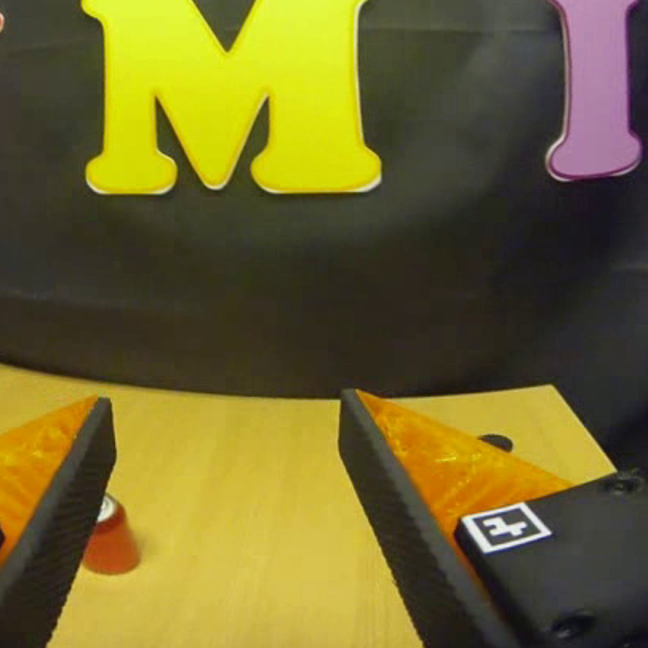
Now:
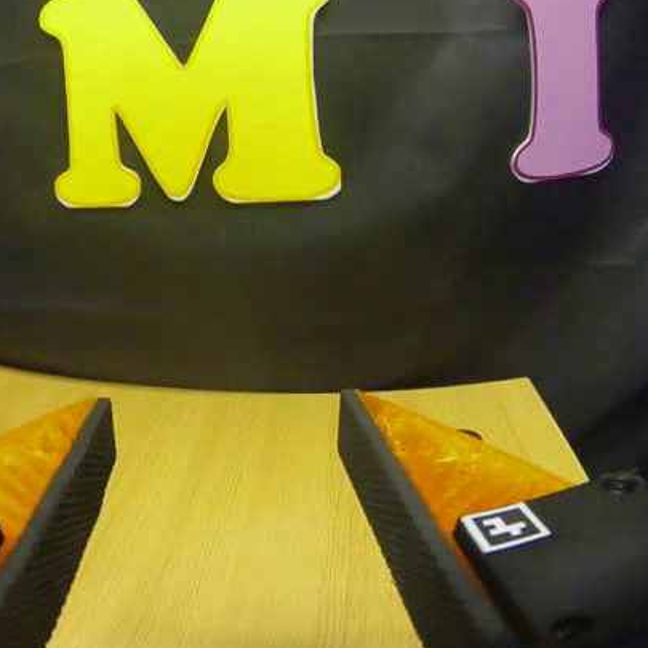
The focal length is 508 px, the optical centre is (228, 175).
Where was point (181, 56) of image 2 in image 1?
[225, 44]
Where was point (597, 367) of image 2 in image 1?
[623, 372]
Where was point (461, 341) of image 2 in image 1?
[490, 344]
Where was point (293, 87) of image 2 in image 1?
[336, 78]
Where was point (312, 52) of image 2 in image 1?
[356, 44]
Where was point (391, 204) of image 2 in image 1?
[428, 198]
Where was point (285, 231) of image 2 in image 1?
[321, 224]
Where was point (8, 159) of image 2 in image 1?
[37, 143]
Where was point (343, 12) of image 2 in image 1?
[386, 7]
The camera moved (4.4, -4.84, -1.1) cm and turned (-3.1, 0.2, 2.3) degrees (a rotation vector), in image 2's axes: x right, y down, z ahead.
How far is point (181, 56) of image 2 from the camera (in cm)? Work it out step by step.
In image 1: (225, 44)
Lens distortion: too large to triangulate
Depth: about 60.9 cm
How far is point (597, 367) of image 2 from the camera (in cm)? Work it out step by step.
In image 1: (623, 372)
Lens distortion: too large to triangulate
Depth: about 60.6 cm
